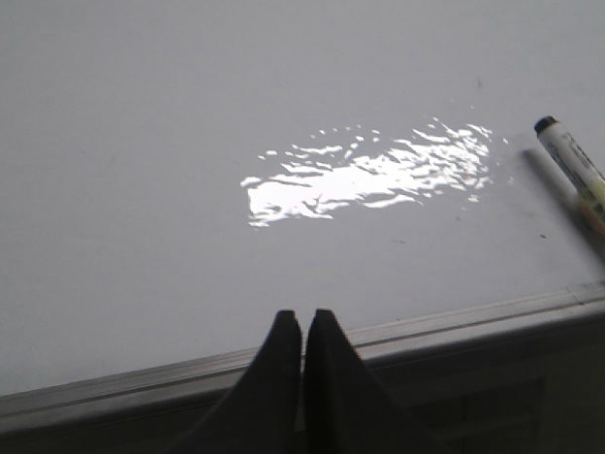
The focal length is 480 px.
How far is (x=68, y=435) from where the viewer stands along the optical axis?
9.43 inches

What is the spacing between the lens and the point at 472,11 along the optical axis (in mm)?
368

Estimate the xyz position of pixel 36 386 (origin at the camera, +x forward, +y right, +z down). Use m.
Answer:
(0.246, -0.133, 0.080)

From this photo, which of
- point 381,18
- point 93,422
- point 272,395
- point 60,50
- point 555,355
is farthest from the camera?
point 381,18

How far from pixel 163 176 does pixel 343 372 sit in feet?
0.778

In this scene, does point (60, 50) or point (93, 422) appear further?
point (60, 50)

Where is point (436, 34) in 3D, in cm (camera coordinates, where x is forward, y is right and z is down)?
(35.6, 10.1, -14.5)

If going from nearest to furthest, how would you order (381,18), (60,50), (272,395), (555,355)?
1. (272,395)
2. (555,355)
3. (60,50)
4. (381,18)

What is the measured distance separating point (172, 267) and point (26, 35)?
20.1 cm

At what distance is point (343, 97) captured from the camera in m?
0.328

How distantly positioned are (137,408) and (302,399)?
0.159 metres

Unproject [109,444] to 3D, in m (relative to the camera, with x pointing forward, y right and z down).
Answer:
(0.251, -0.098, 0.111)

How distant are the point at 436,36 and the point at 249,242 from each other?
21.4 centimetres

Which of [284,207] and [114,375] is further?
[284,207]

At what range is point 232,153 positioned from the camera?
305 mm

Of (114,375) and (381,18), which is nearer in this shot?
(114,375)

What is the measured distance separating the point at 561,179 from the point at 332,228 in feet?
0.512

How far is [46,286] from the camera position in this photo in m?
0.265

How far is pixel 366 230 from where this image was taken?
0.955 ft

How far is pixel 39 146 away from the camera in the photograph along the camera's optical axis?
0.973 feet

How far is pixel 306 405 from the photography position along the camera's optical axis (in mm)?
102

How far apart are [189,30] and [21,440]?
270 millimetres

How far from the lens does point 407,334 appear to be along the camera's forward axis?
0.870ft
